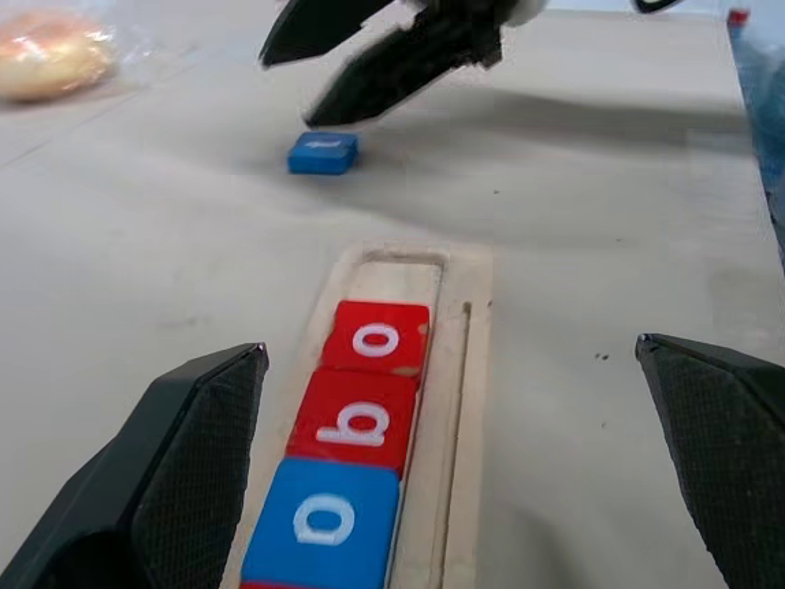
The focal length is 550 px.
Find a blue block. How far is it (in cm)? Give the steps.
Position in the image: (322, 536)
Edge pixels: (260, 517), (391, 535)
Size in the image = √((391 - 260)² + (535 - 517)²) = 132 px
Actual size ≈ 2.8 cm
Depth = focal length × actual size / size in the image = 550 × 2.8 / 132 = 11.7 cm
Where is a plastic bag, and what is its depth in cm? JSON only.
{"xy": [37, 51], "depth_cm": 30.6}
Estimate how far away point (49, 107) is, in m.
0.33
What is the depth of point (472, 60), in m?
0.25
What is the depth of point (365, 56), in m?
0.23
